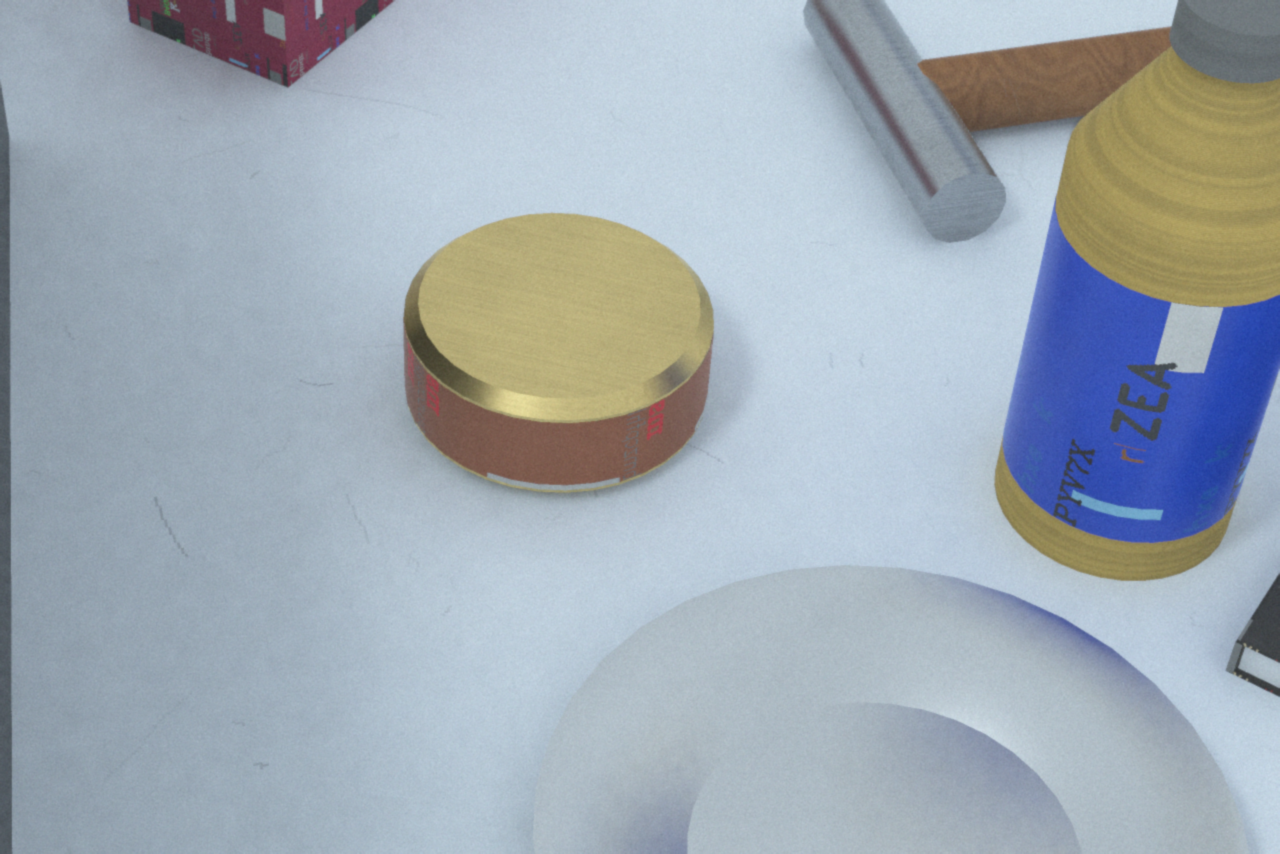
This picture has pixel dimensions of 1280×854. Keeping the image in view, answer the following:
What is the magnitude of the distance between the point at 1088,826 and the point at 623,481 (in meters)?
0.16

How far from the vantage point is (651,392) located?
2.071 feet

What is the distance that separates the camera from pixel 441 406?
2.094ft

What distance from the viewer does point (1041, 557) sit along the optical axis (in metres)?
0.64

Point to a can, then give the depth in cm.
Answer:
(557,352), 63.7 cm

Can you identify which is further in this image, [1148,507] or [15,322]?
[15,322]

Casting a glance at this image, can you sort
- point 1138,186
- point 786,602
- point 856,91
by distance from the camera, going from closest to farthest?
point 1138,186 → point 786,602 → point 856,91

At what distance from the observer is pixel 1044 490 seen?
2.063ft

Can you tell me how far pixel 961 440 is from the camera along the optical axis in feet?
2.20

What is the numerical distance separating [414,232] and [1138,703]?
0.876 ft

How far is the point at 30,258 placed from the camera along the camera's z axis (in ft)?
2.32

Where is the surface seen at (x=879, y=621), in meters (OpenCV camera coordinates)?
(0.061, 0.049, 0.605)

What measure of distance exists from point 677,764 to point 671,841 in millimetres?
22

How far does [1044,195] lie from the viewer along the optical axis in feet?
2.48

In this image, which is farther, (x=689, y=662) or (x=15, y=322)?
(x=15, y=322)

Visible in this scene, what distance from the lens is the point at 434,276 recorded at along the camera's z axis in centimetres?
65.6

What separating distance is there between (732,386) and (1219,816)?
19.3 cm

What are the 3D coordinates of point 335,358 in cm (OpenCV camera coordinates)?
(-8.7, -2.0, 68.2)
